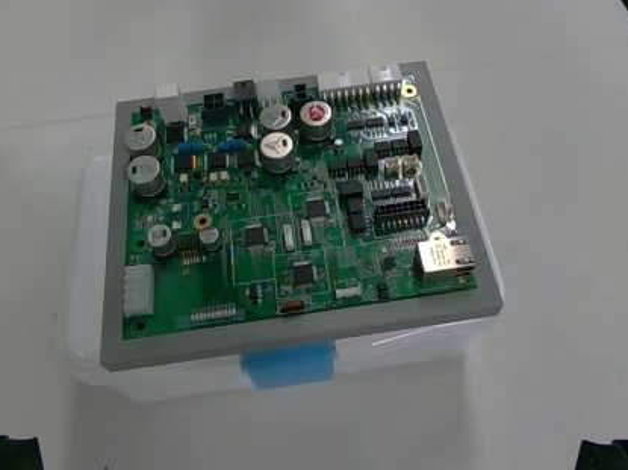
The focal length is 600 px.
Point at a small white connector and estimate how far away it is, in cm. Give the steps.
Position in the image: (138, 293)
Opposite edges: (138, 265), (138, 315)
Size in pixels = 315 − 265 = 50 px
Real size ≈ 2.4 cm
Distance = focal length × real size ÷ size in pixels = 600 × 2.4 ÷ 50 = 28.8 cm
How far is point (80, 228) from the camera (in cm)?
34.6
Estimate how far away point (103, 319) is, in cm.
28.4
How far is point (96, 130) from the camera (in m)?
0.540
